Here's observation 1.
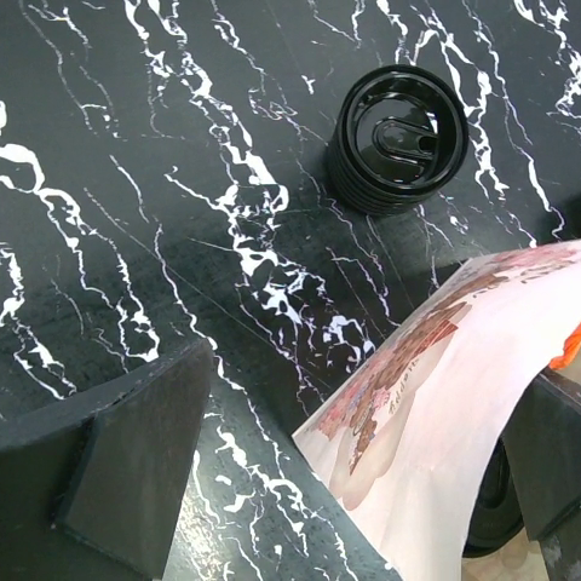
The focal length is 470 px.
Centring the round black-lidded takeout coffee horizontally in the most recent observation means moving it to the left.
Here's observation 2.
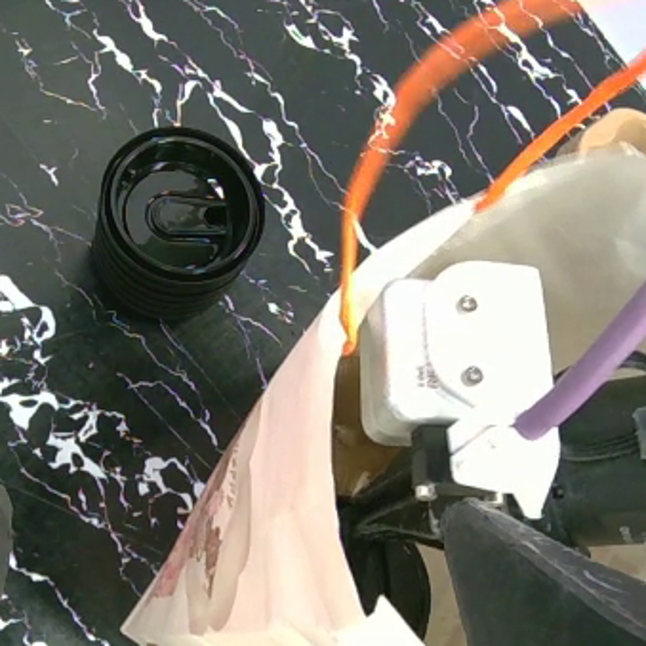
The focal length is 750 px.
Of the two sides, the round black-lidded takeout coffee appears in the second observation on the left.
